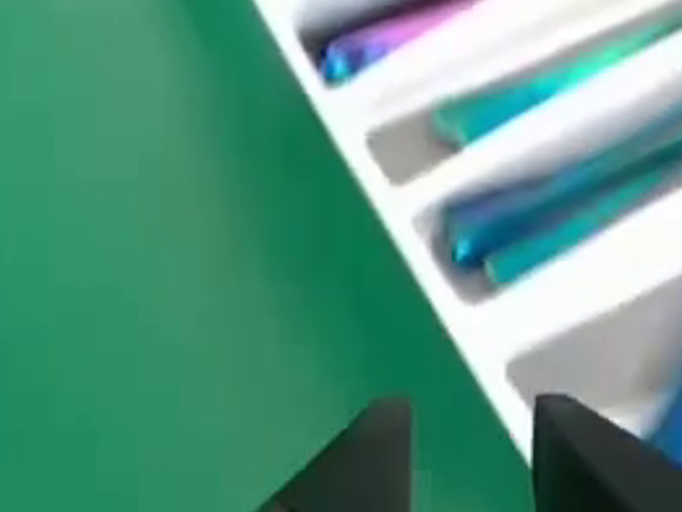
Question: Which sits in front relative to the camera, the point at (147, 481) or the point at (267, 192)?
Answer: the point at (147, 481)

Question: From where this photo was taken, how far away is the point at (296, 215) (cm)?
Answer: 34.7 cm

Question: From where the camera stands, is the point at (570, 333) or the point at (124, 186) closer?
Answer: the point at (570, 333)

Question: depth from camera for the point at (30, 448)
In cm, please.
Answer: 30.9 cm

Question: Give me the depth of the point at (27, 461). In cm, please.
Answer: 30.6 cm

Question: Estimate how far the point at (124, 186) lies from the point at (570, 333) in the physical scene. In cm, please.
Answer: 19.3 cm

